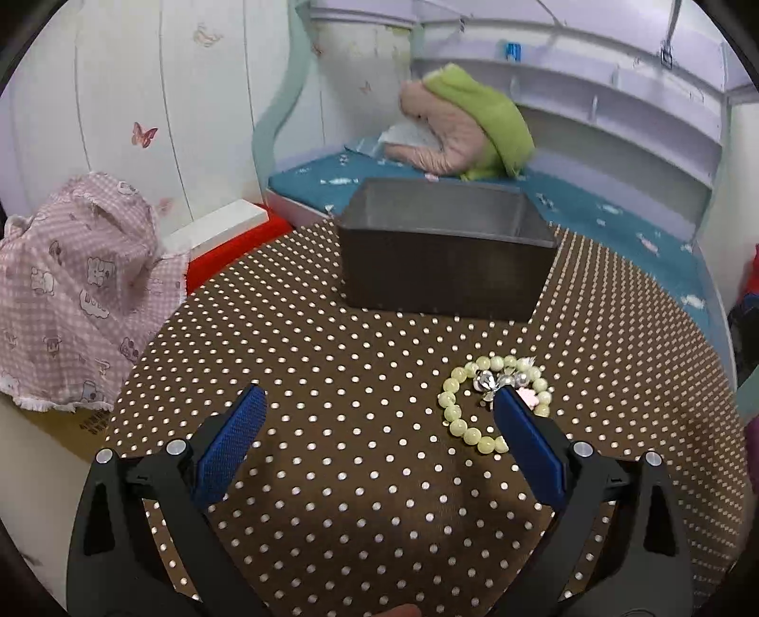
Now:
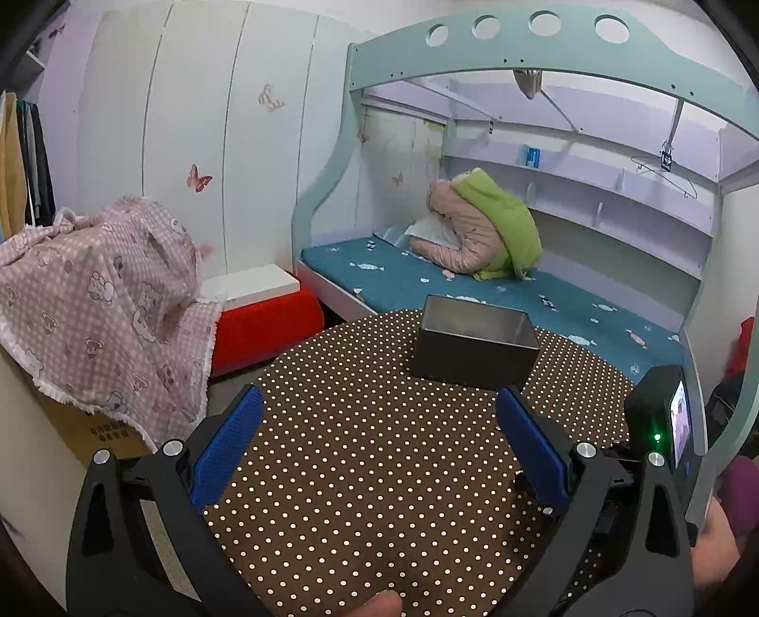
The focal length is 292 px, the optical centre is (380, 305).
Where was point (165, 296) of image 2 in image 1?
[119, 264]
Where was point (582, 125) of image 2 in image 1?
[566, 18]
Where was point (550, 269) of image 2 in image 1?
[545, 168]
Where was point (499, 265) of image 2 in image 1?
[487, 163]
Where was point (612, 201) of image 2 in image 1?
[608, 97]
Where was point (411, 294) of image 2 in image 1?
hidden
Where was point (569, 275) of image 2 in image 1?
[567, 174]
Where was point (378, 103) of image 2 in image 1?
[329, 14]
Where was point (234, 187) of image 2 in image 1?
[183, 132]
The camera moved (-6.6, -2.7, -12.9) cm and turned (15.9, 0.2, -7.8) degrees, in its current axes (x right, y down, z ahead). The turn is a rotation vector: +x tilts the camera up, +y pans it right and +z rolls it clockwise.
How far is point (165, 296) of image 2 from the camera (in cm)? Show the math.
Match in image 1: (119, 264)
Lens distortion: too large to triangulate
Depth by eye ≈ 72.2 cm
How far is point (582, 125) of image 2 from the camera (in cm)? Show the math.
Match in image 1: (566, 18)
Lens distortion: too large to triangulate
Depth by eye ≈ 114.0 cm
